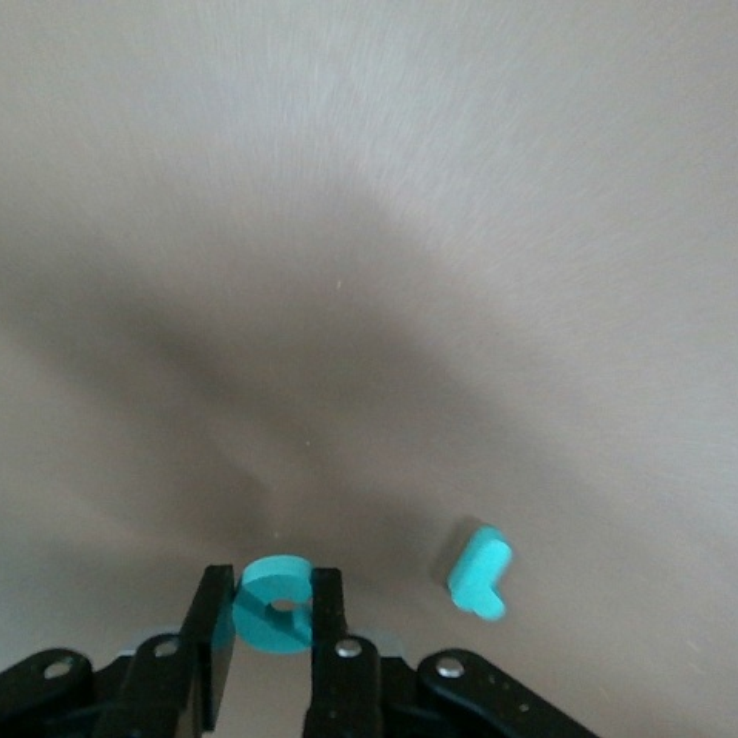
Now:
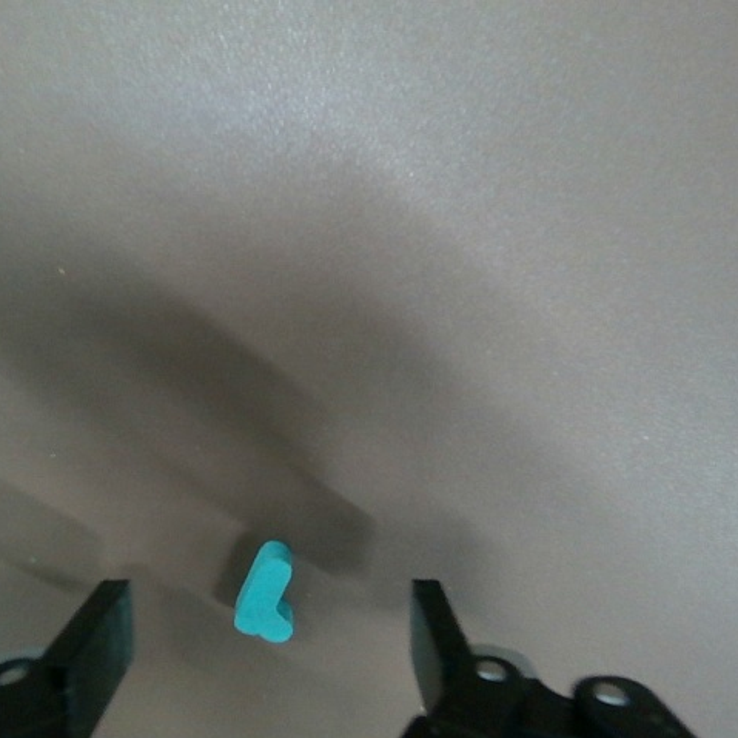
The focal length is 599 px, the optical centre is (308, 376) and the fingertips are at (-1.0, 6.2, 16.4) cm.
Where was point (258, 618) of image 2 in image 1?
[473, 596]
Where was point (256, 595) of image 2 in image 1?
[473, 575]
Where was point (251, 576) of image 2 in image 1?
[469, 559]
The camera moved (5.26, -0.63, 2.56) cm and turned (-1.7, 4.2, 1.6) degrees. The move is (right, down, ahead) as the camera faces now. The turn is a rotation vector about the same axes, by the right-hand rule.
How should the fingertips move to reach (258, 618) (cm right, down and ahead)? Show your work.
Same point in image 1: (473, 596)
Lens distortion: small
Without the rotation = (473, 596) rotated by (1.7, -4.2, -1.6) degrees = (431, 568)
Parallax in x = 431 - 258 = 173 px
Pixels from centre = 431 - 308 = 123 px
Depth = (focal length * move right - pixels from centre * move ahead) / parallax = (599 * 5.26 - 123 * 2.56) / 173 = (3150.74 - 314.88) / 173 = 2835.86 / 173 = 16.4 cm
Right of the camera = (x - centre x) * depth / focal length = (258 - 308) * 16.4 / 599 = -1.4 cm
Down from the camera = (y - centre y) * depth / focal length = (618 - 376) * 16.4 / 599 = 6.6 cm
From the fingertips = (right, down, depth) - fingertips = (-1.4, 6.6, 16.4) - (-1.0, 6.2, 16.4) = (-0.4, 0.4, 0.0) cm
Between the fingers? yes
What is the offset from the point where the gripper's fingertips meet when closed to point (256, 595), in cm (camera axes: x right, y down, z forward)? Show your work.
Same point in image 1: (473, 575)
Lens distortion: small
Without the rotation = (473, 575) rotated by (1.7, -4.2, -1.6) degrees = (430, 548)
Parallax in x = 430 - 256 = 174 px
Pixels from centre = 430 - 308 = 122 px
Depth = (focal length * move right - pixels from centre * move ahead) / parallax = (599 * 5.26 - 122 * 2.56) / 174 = (3150.74 - 312.32) / 174 = 2838.42 / 174 = 16.3 cm
Right of the camera = (x - centre x) * depth / focal length = (256 - 308) * 16.3 / 599 = -1.4 cm
Down from the camera = (y - centre y) * depth / focal length = (595 - 376) * 16.3 / 599 = 6.0 cm
From the fingertips = (right, down, depth) - fingertips = (-1.4, 6.0, 16.3) - (-1.0, 6.2, 16.4) = (-0.4, -0.2, -0.1) cm
Between the fingers? yes
